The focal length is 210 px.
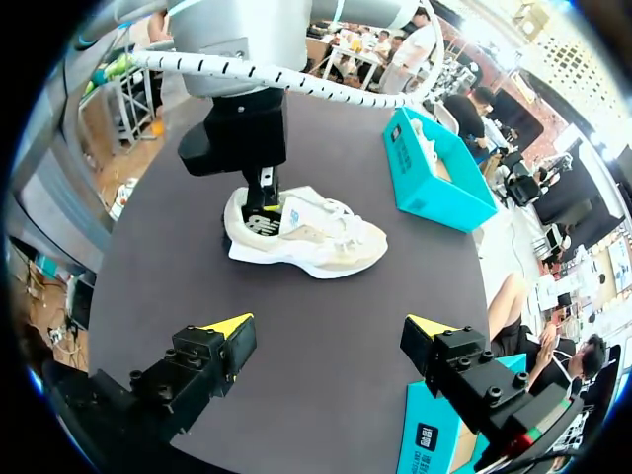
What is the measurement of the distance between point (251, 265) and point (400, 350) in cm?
31.9

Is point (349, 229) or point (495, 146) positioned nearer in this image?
point (349, 229)

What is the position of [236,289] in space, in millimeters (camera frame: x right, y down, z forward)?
(-153, 76, 309)

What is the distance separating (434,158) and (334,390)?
0.709 meters

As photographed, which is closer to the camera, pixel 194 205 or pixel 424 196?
pixel 194 205

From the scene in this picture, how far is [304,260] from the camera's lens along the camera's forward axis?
1.041 feet

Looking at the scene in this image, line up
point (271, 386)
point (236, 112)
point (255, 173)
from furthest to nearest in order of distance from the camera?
point (271, 386) > point (255, 173) > point (236, 112)

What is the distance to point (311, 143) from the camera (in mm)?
518

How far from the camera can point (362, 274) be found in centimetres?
39.6

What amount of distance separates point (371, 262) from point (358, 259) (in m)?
0.034

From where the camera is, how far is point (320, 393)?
0.903 ft

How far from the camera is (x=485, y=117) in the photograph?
2072 millimetres

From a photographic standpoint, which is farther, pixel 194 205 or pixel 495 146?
pixel 495 146

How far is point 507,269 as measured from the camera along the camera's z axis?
121.9cm

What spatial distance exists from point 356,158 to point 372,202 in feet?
0.509

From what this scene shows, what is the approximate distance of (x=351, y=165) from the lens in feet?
1.723

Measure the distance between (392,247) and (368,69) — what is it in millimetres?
2672

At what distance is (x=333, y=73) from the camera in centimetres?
206.6

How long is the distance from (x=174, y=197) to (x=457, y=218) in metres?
0.712

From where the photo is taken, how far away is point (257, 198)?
182mm

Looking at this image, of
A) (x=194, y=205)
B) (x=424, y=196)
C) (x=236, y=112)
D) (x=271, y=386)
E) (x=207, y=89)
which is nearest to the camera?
(x=207, y=89)

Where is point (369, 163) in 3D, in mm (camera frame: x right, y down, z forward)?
(113, -227, 555)

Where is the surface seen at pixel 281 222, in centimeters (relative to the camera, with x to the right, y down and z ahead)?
(-6.6, -2.8, 27.9)
